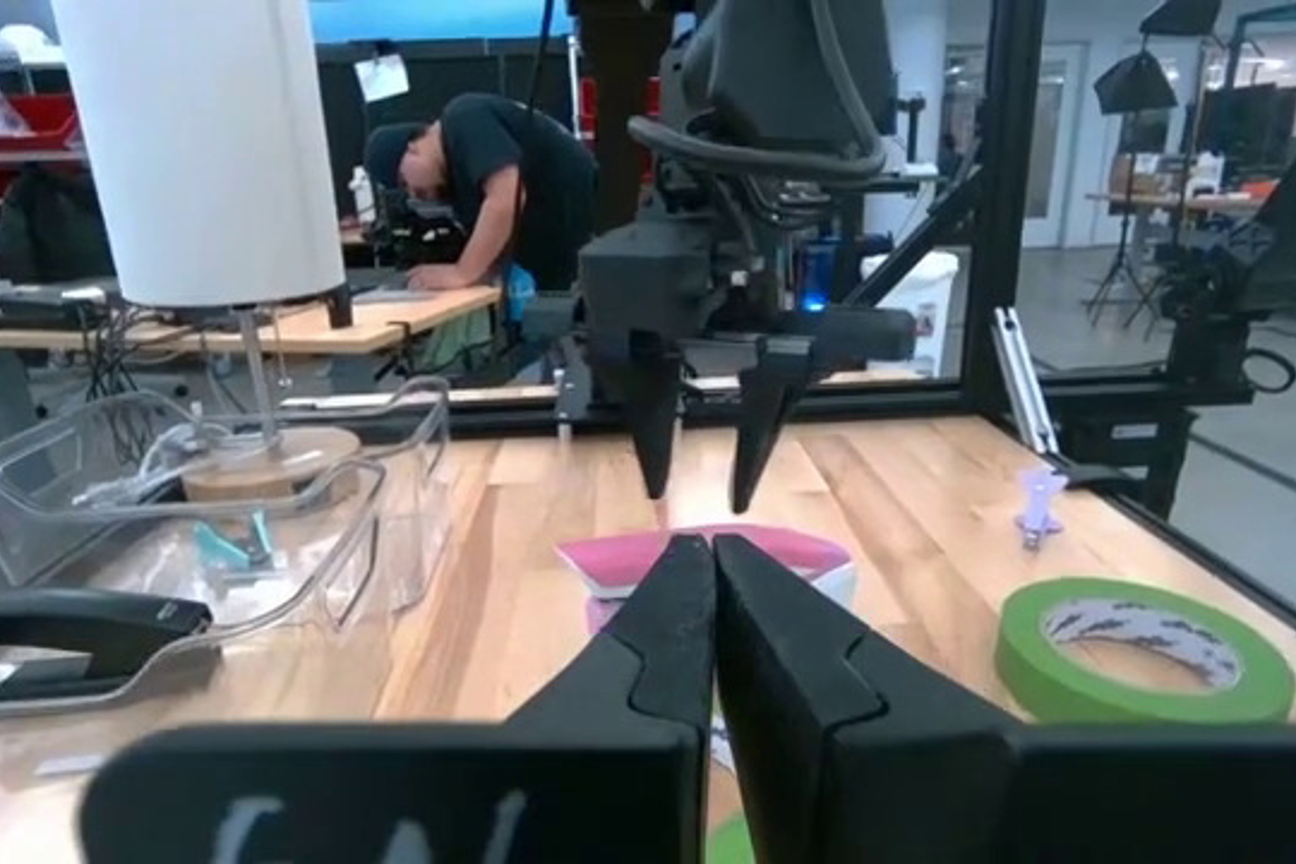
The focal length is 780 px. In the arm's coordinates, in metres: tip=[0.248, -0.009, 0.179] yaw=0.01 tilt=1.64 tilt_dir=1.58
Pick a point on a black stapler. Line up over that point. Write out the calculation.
Black stapler: pixel (106, 625)
Going straight down, the gripper lands: below the picture
Error right in the picture ≈ -0.291 m
Error up in the picture ≈ 0.255 m
Picture right, in the arm's axes = (cos(yaw), sin(yaw)) = (cos(0.01), sin(0.01)) = (1.000, 0.010)
Picture up, in the arm's axes = (-sin(yaw), cos(yaw)) = (-0.010, 1.000)
Move = error right · picture right + error up · picture up = -0.291 · (1.000, 0.010) + 0.255 · (-0.010, 1.000) = (-0.294, 0.252) m
Target = tip + move = (0.248, -0.009) + (-0.294, 0.252) = (-0.046, 0.243) m
Length of the move = √((-0.294)² + 0.252²) = 0.387 m
Lined up before moving (within 0.02 m)? 0.387 ≥ 0.02, so no
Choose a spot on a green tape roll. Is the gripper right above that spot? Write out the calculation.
Green tape roll: pixel (1062, 610)
Going straight down, the gripper lands: below the picture
Error right in the picture ≈ 0.208 m
Error up in the picture ≈ 0.269 m
Picture right, in the arm's axes = (cos(yaw), sin(yaw)) = (cos(0.01), sin(0.01)) = (1.000, 0.010)
Picture up, in the arm's axes = (-sin(yaw), cos(yaw)) = (-0.010, 1.000)
Move = error right · picture right + error up · picture up = 0.208 · (1.000, 0.010) + 0.269 · (-0.010, 1.000) = (0.205, 0.271) m
Target = tip + move = (0.248, -0.009) + (0.205, 0.271) = (0.453, 0.262) m
Length of the move = √(0.205² + 0.271²) = 0.340 m
Lined up (within 0.02 m)? 0.340 ≥ 0.02, so no
